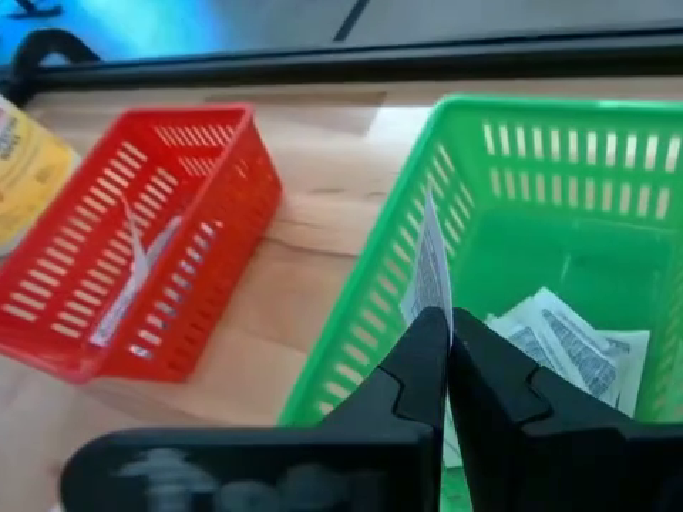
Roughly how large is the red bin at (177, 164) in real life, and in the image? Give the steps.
Physical span ≈ 14.8 cm
Edges: (54, 375), (250, 109)
Apparent span = √((250 - 54)² + (375 - 109)²) = 330 px
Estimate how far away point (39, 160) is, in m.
0.335
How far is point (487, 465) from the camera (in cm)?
8.0
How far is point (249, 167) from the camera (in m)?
0.245
